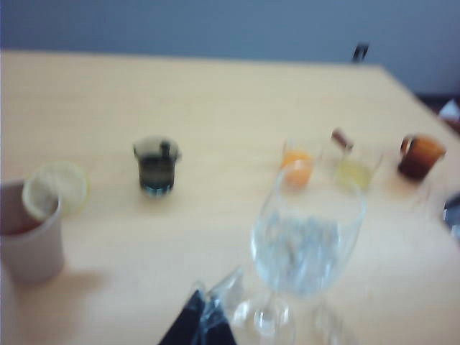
Determine the left-right offset of the beige cup at pixel x=32, y=253 from the fingertips.
183 mm to the left
